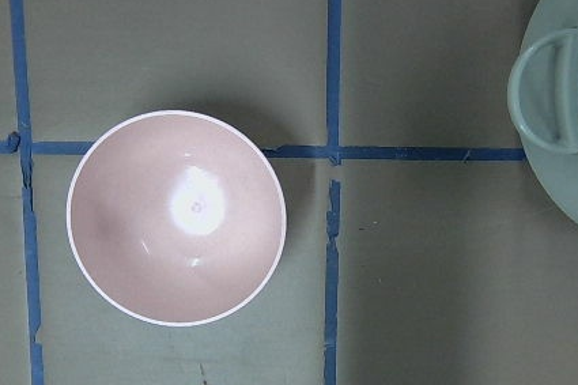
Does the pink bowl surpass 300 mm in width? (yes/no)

no

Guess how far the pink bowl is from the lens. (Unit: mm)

488 mm

